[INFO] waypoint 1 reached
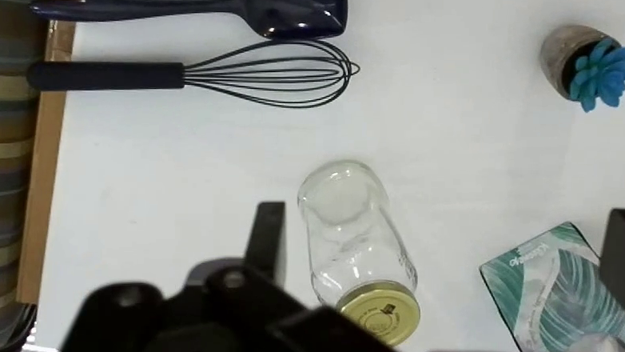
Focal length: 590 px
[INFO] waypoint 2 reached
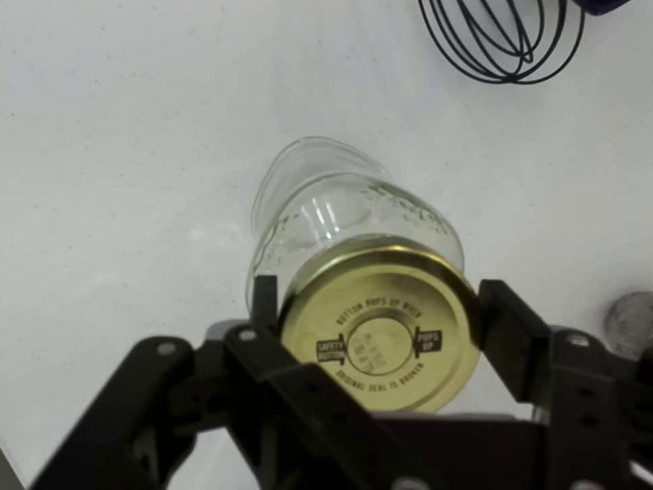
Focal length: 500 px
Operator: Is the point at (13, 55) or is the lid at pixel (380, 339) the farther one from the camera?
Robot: That would be the point at (13, 55).
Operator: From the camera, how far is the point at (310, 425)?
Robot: 8.4 centimetres, roughly.
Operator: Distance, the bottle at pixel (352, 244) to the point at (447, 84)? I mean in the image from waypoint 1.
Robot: Around 18.5 centimetres.
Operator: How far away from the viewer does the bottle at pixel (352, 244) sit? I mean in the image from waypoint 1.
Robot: Roughly 46.8 centimetres from the viewpoint.
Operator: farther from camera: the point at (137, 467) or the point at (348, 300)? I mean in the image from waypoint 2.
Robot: The point at (348, 300) is more distant.
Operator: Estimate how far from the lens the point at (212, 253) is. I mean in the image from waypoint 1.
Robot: 61.9 centimetres from the camera.
